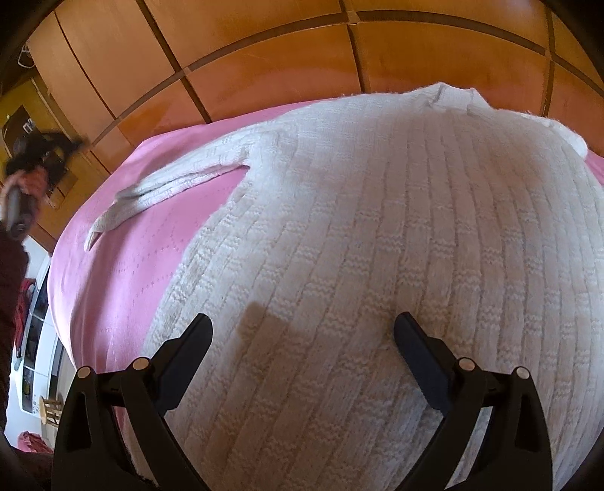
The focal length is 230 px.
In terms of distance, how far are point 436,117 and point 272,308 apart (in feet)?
0.894

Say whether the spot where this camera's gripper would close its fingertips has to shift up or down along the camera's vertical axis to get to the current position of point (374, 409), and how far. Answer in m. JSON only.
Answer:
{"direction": "down", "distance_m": 0.035}

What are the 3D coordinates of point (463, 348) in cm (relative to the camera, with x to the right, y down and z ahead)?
(7.8, 4.6, 8.5)

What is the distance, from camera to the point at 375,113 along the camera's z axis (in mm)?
225

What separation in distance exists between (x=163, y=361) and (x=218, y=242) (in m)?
0.116

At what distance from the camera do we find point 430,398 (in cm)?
6.5

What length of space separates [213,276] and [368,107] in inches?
9.92

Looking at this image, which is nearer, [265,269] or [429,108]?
[265,269]

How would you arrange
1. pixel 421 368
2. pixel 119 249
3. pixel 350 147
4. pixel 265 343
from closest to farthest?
1. pixel 421 368
2. pixel 265 343
3. pixel 350 147
4. pixel 119 249

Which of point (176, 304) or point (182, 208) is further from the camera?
point (182, 208)

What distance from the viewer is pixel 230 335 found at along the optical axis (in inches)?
5.02

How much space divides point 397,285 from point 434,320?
28 mm

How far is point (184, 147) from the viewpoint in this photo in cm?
37.6

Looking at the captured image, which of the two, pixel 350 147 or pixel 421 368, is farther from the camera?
pixel 350 147

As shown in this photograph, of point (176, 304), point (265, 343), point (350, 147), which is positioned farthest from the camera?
point (350, 147)

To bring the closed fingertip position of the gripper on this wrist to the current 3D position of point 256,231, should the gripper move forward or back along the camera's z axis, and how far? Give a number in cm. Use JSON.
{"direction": "forward", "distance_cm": 3.9}

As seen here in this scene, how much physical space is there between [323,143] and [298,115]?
7.3cm

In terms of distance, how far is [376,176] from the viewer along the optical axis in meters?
0.164

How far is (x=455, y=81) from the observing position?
24.4 centimetres

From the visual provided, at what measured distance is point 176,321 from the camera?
0.471 ft

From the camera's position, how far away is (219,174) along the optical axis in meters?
0.254

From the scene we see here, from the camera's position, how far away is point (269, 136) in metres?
0.227

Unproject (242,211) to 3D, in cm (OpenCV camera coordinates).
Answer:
(-4.9, -3.4, 18.8)

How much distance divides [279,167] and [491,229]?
0.587 feet

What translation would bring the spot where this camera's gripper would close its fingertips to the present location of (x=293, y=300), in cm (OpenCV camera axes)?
(-0.5, -1.0, -0.1)

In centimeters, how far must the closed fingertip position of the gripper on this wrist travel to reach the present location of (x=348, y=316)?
2.8

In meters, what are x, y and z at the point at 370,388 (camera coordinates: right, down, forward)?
(0.032, 0.063, 0.091)
